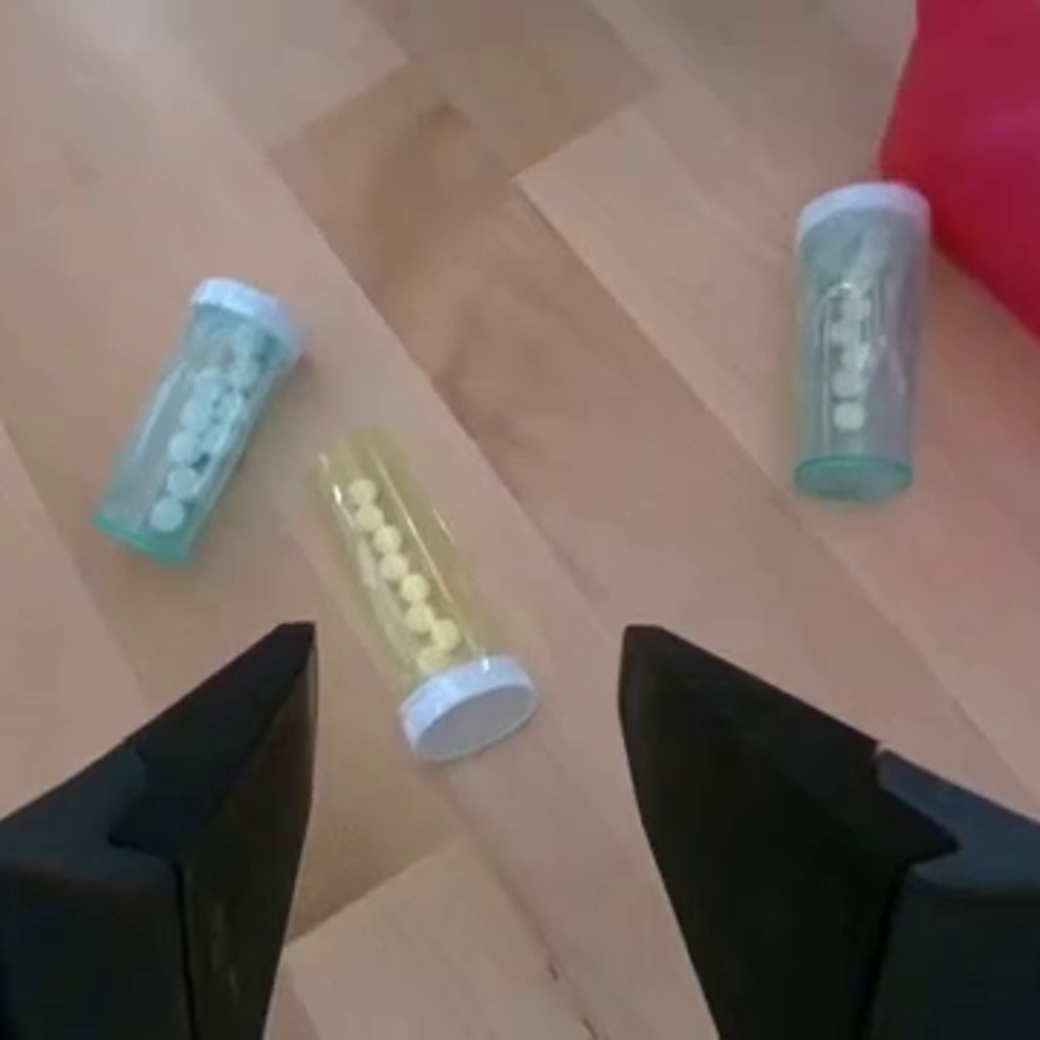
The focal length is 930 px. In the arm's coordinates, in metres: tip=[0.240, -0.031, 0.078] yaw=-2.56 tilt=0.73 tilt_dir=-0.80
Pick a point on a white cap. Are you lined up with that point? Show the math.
White cap: at (466, 706)
Where the gripper would land, going straight down: (510, 753)
Error right in the picture ≈ -0.008 m
Error up in the picture ≈ 0.008 m
Picture right, in the arm's axes = (cos(yaw), sin(yaw)) = (cos(-2.56), sin(-2.56)) = (-0.836, -0.549)
Picture up, in the arm's axes = (-sin(yaw), cos(yaw)) = (0.549, -0.836)
Move = error right · picture right + error up · picture up = -0.008 · (-0.836, -0.549) + 0.008 · (0.549, -0.836) = (0.011, -0.002) m
New position = tip + move = (0.240, -0.031) + (0.011, -0.002) = (0.251, -0.033) m
Distance to move = √(0.011² + (-0.002)²) = 0.011 m
Lined up (within 0.02 m)? 0.011 < 0.02, so yes
